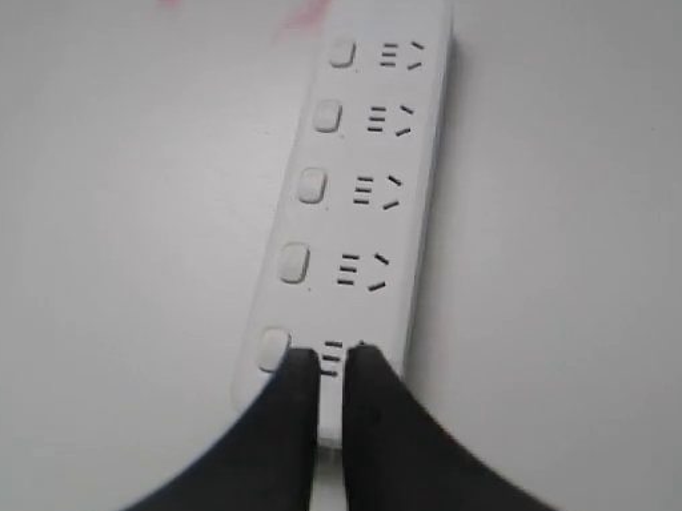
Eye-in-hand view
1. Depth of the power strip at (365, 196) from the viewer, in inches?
~12.3 in
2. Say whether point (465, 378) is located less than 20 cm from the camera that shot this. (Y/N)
N
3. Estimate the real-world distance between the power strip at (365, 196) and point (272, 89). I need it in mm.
~115 mm
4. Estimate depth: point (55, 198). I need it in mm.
~372 mm
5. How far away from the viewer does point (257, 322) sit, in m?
~0.292 m
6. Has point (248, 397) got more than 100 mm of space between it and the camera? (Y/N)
Y
